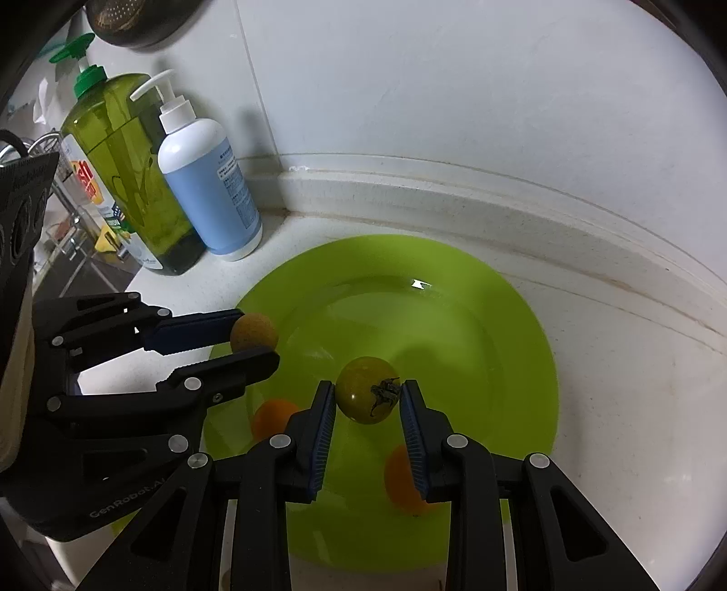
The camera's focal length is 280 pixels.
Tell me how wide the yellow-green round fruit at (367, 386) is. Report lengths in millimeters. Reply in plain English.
Looks like 27 mm.
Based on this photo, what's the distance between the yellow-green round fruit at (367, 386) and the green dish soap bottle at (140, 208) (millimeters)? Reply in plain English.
Around 240 mm, point to point.
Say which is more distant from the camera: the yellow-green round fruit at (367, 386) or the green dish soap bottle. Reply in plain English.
It would be the green dish soap bottle.
